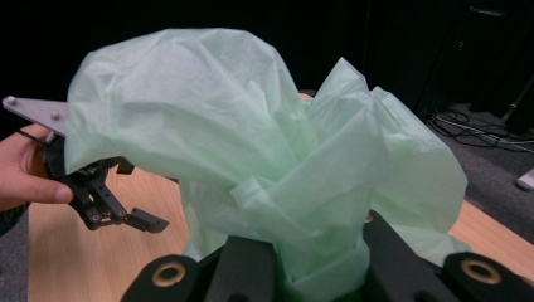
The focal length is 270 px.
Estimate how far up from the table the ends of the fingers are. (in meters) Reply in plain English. The drop is 0.267 m.
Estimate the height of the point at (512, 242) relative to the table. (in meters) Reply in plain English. Its height is 0.000 m.
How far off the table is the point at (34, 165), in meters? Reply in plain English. It's 0.164 m up.
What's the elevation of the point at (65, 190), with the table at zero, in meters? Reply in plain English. Its height is 0.154 m.
